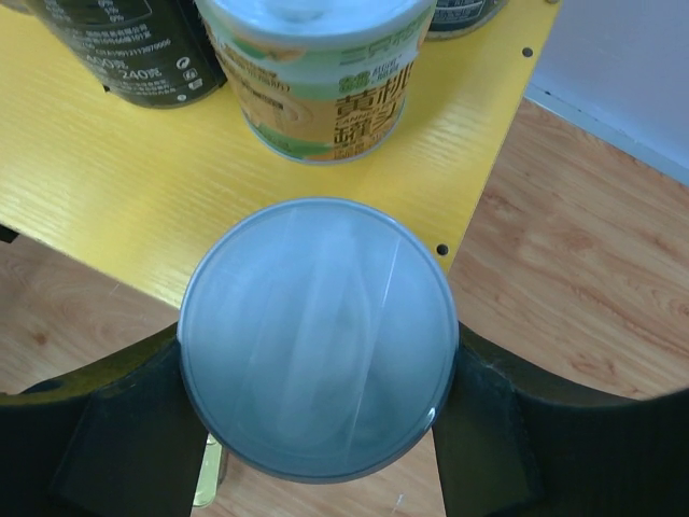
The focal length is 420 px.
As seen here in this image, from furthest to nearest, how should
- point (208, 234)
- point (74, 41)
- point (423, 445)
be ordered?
1. point (423, 445)
2. point (208, 234)
3. point (74, 41)

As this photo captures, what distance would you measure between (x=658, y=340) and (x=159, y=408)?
2.002ft

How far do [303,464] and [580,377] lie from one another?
515mm

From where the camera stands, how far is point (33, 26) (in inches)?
7.38

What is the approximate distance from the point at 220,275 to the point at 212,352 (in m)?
0.020

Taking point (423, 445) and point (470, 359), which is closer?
point (470, 359)

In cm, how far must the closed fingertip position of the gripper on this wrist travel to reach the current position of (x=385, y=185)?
6.2

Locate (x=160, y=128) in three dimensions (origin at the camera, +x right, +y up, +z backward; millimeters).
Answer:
(-78, 55, -180)

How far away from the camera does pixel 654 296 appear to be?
0.524 meters

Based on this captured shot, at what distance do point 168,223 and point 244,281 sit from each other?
0.083 meters

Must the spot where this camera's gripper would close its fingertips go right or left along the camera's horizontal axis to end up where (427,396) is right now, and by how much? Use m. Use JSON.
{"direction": "right", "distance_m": 0.028}

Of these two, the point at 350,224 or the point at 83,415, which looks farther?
the point at 350,224

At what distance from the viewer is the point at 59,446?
6.1 centimetres

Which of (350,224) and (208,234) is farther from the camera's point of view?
(208,234)

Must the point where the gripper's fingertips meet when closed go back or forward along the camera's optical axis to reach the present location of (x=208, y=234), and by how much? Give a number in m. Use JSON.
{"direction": "forward", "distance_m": 0.024}

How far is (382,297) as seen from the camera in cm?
10.6

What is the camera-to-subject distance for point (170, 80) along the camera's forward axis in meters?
0.163

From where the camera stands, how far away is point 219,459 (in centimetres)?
44.3

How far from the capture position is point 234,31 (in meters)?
0.107

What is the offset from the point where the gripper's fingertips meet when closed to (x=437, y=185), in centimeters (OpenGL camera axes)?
(4.7, 4.9, -2.9)

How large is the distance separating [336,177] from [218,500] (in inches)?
17.88

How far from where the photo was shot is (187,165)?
0.584 feet

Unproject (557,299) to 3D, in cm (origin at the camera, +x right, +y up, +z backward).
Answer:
(27.0, -5.6, -52.1)

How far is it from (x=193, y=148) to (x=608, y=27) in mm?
494

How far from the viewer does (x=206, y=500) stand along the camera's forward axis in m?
0.438

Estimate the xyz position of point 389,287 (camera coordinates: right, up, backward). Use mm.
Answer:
(12, -8, -107)

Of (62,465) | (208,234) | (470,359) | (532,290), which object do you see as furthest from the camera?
(532,290)
